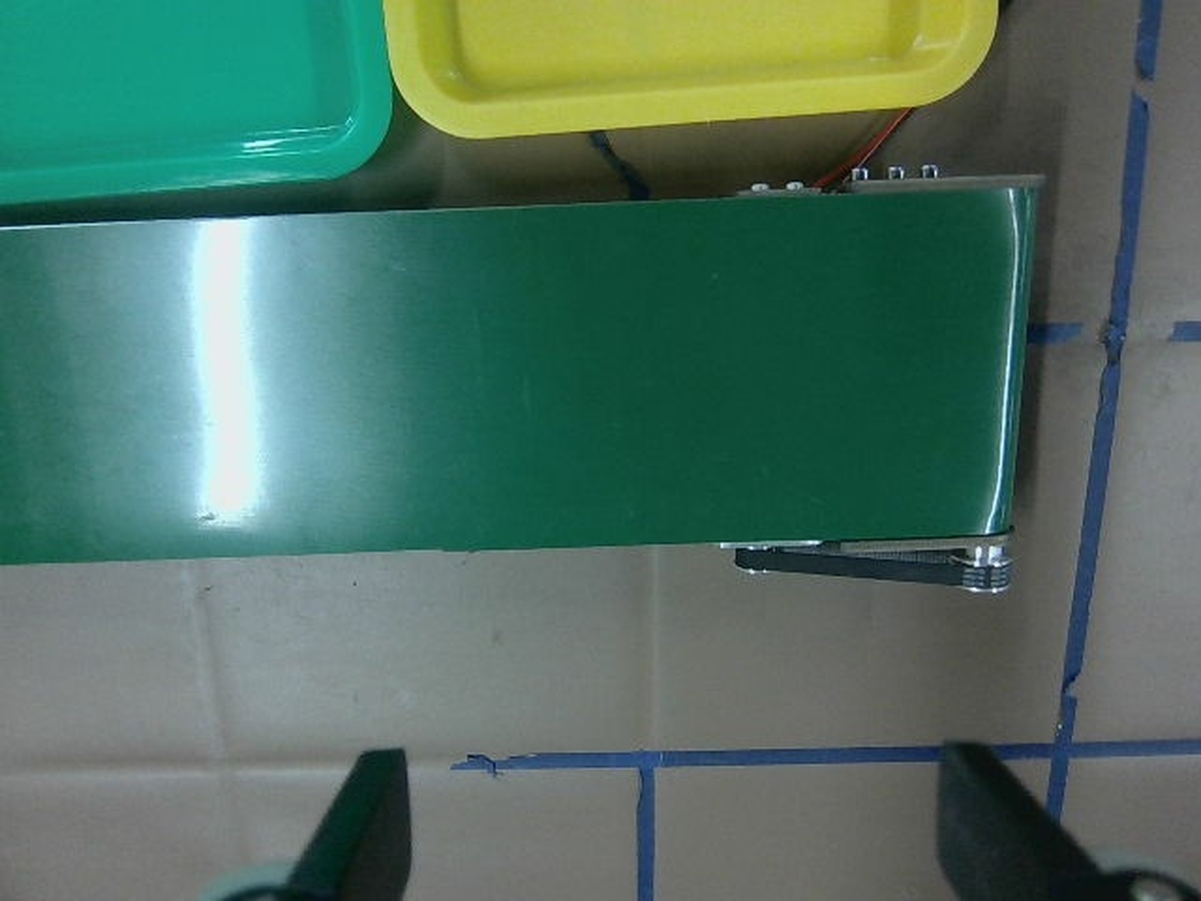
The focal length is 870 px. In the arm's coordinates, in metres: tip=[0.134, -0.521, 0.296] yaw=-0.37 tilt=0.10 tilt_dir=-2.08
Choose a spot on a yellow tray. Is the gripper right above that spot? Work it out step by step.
Yellow tray: at (485, 66)
Going straight down, the gripper lands at: (640, 484)
Gap right in the picture ≈ -0.069 m
Gap up in the picture ≈ 0.187 m
Picture right, in the arm's axes = (cos(yaw), sin(yaw)) = (cos(-0.37), sin(-0.37)) = (0.932, -0.362)
Picture up, in the arm's axes = (-sin(yaw), cos(yaw)) = (0.362, 0.932)
Move = gap right × picture right + gap up × picture up = -0.069 × (0.932, -0.362) + 0.187 × (0.362, 0.932) = (0.003, 0.199) m
Goal = tip + move = (0.134, -0.521) + (0.003, 0.199) = (0.137, -0.322) m
Distance to move = √(0.003² + 0.199²) = 0.199 m
Lined up (within 0.02 m)? 0.199 ≥ 0.02, so no
